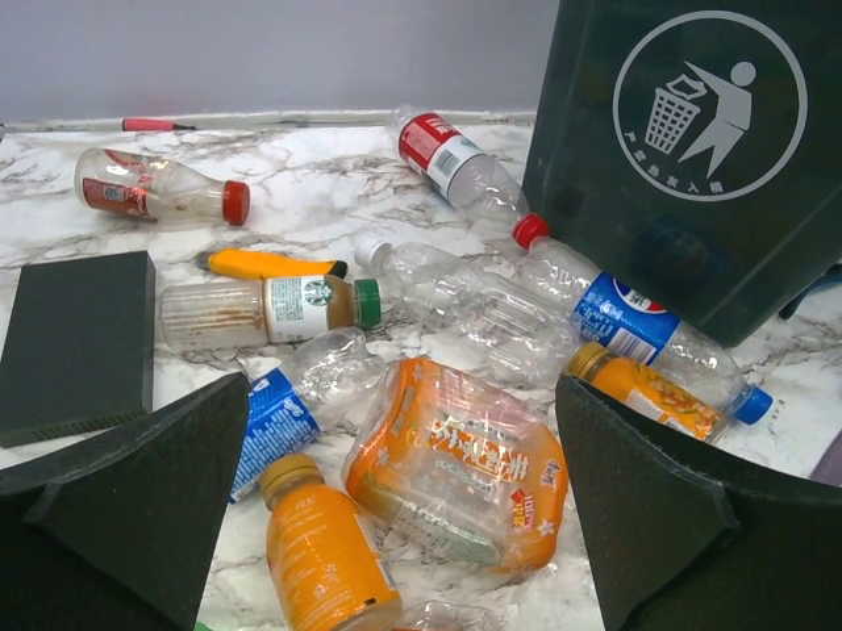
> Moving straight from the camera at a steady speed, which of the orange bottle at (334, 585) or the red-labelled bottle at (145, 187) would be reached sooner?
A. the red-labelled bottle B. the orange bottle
B
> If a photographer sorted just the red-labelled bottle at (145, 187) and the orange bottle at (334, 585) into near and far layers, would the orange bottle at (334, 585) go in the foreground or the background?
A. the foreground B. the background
A
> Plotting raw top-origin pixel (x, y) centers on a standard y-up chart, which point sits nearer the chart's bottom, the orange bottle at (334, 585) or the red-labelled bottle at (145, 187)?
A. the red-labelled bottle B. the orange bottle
A
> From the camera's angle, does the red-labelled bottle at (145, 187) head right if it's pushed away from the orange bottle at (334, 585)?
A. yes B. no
B
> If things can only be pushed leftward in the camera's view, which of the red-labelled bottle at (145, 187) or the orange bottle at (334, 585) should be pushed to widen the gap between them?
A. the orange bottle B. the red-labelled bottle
B
